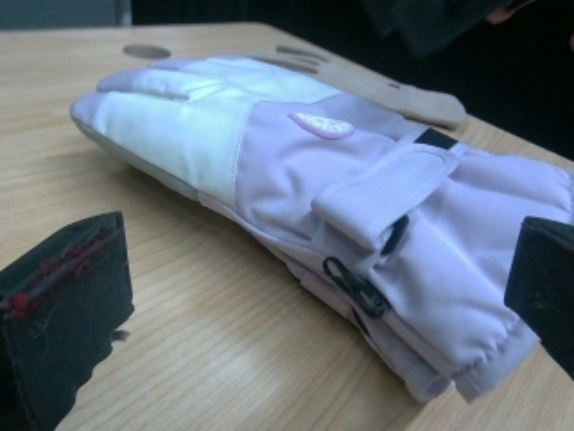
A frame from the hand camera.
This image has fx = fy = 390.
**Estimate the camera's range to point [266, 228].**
175 mm

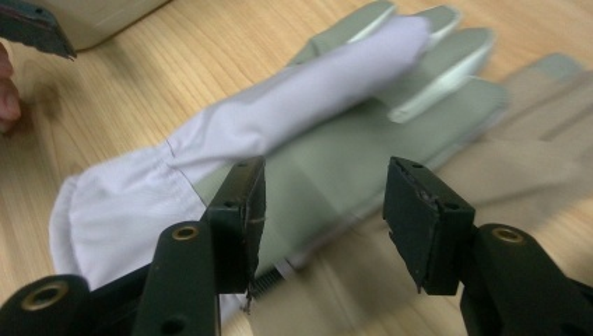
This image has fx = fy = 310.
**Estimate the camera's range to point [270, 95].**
150 mm

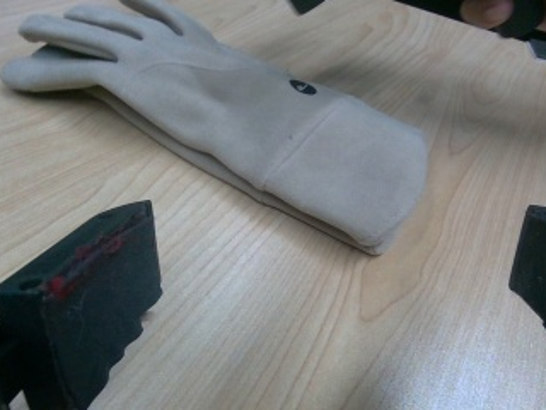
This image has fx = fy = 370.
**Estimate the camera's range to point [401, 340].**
132 mm

